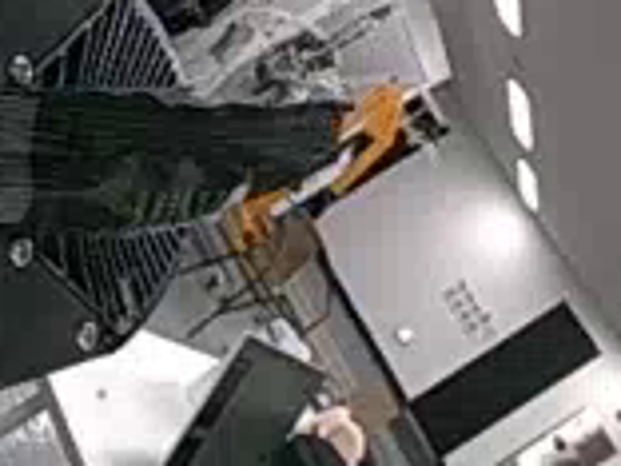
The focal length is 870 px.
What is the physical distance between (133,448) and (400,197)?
7.546 m

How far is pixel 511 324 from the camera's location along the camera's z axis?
8.461 meters

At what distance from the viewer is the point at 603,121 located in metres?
5.555

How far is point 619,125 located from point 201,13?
309.9 cm

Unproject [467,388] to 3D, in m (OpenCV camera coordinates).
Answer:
(1.577, 1.539, 8.614)

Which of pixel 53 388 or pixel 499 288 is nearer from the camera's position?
pixel 53 388

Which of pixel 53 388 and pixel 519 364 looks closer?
pixel 53 388

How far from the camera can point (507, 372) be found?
28.112ft

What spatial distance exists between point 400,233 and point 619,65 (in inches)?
161.38

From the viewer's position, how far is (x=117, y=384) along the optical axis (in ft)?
4.088

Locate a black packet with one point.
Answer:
[113, 161]

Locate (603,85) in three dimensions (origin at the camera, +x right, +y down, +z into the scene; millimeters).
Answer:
(1826, -917, 5154)

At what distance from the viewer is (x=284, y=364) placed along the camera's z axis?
4.047ft

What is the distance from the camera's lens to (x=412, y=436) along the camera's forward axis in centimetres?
868.8

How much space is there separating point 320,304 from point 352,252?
0.586 metres

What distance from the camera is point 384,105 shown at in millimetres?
6266

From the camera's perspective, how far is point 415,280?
337.33 inches
